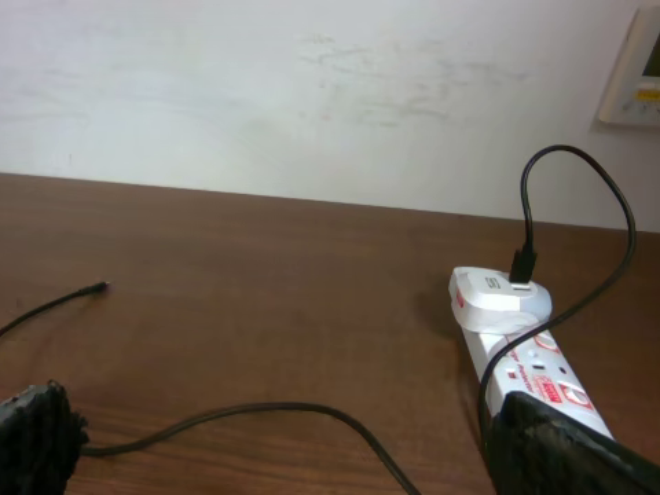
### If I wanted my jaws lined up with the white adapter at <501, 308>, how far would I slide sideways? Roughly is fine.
right by 16 cm

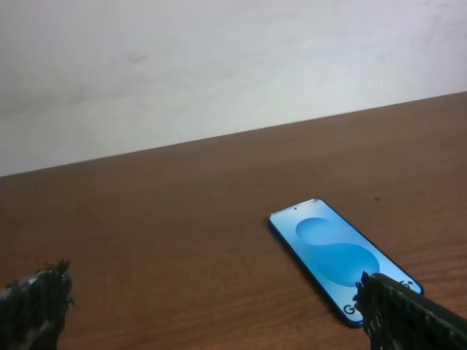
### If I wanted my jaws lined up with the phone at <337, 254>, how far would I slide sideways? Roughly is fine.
right by 12 cm

